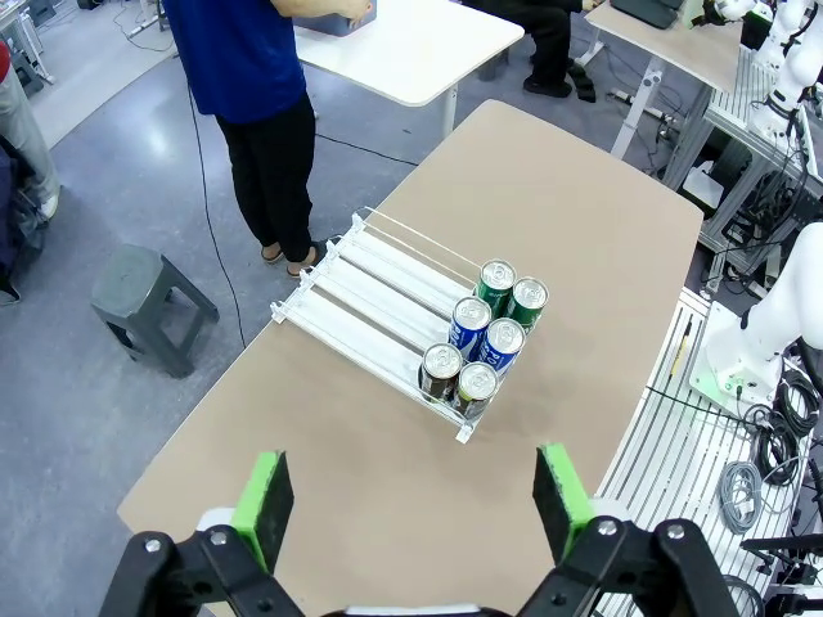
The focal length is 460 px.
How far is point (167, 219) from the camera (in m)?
1.990
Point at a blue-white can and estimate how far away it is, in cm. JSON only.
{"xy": [504, 339], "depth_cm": 60.2}
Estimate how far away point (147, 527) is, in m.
0.588
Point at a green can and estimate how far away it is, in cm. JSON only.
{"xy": [498, 277], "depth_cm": 64.7}
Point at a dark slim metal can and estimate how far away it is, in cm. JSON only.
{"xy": [441, 365], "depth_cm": 60.3}
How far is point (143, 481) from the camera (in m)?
0.624
